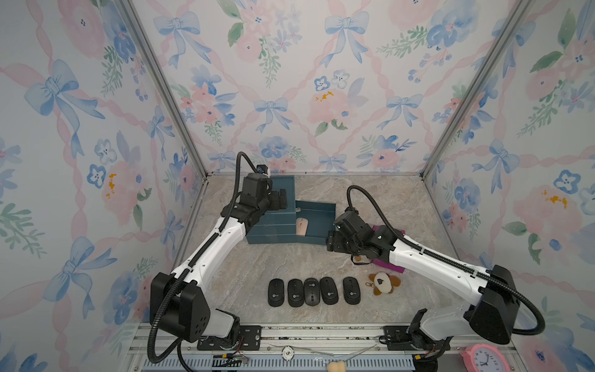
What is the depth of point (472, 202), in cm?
92.8
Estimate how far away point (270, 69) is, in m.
0.88
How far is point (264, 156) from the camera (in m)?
1.19
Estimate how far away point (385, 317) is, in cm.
80.2
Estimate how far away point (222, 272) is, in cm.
90.3
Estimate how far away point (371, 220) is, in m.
1.06
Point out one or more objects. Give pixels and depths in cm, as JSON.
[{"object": "pink alarm clock", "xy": [479, 357], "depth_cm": 70.7}, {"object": "aluminium base rail", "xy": [231, 349], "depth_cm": 72.6}, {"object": "brown plush dog toy", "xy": [382, 282], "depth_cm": 84.7}]
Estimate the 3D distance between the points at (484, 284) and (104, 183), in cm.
91.1
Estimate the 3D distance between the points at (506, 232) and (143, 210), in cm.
122.2
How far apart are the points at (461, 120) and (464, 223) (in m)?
0.44
